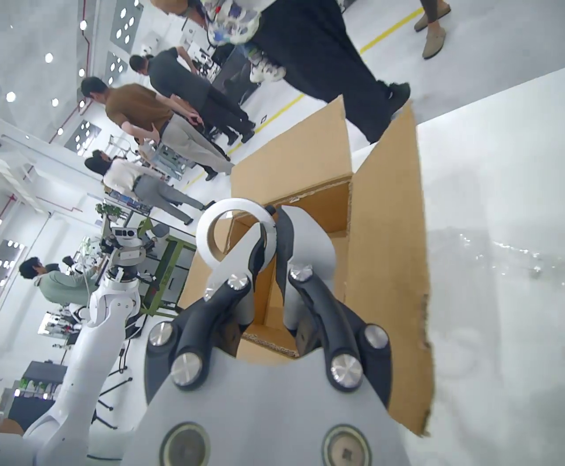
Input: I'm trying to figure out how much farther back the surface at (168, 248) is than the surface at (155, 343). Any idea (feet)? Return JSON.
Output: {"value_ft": 6.0}
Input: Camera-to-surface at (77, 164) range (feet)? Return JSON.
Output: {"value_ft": 14.9}
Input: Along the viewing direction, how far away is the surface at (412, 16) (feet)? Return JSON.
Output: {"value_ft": 4.9}
